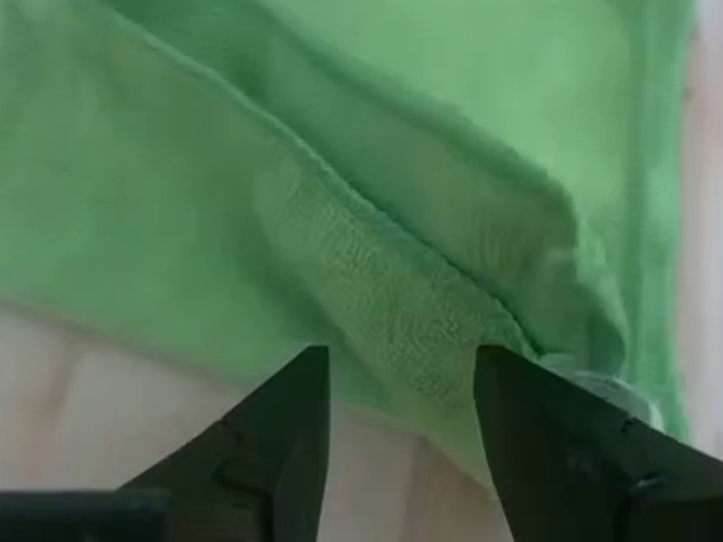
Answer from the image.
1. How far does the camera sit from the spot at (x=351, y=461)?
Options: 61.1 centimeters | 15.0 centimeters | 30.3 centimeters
15.0 centimeters
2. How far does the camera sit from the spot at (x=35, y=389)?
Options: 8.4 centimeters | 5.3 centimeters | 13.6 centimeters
13.6 centimeters
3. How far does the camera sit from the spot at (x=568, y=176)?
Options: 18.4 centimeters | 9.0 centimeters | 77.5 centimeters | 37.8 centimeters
18.4 centimeters
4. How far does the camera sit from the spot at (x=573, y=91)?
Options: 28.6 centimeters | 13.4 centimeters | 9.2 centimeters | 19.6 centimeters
19.6 centimeters
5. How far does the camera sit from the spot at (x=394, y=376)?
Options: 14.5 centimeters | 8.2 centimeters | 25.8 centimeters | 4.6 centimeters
14.5 centimeters
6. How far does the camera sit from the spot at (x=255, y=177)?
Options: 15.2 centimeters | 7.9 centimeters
15.2 centimeters
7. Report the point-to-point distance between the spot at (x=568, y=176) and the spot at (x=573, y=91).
3.3 centimeters
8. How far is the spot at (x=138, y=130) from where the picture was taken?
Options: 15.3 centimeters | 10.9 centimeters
15.3 centimeters
